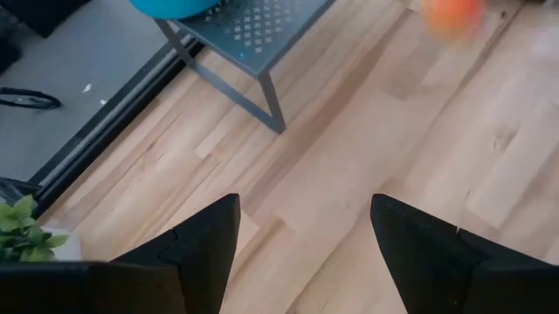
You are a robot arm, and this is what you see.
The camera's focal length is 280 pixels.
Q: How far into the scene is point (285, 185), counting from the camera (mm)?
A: ~398 mm
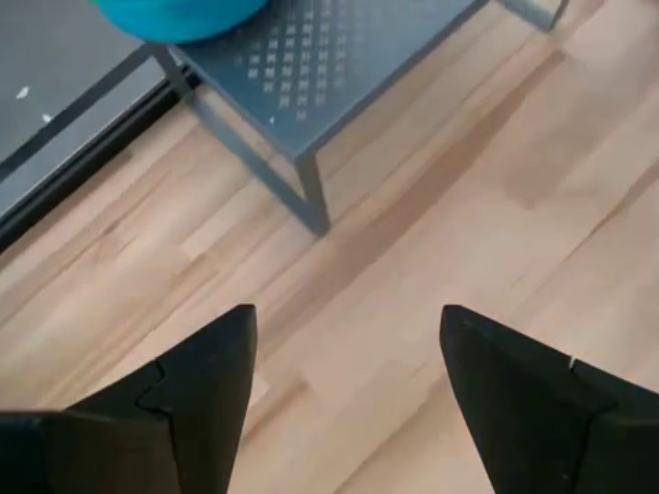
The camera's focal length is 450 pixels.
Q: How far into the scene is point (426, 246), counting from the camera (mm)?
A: ~397 mm
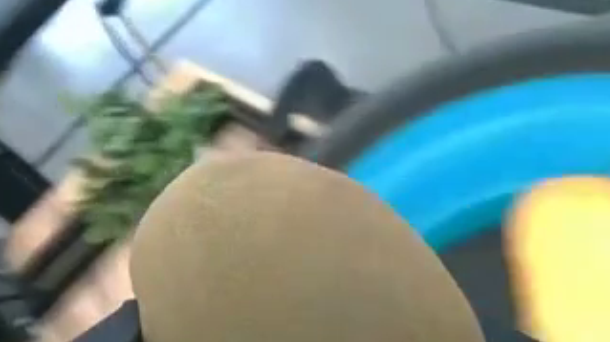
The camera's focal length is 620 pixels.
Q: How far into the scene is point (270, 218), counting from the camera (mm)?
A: ~86 mm
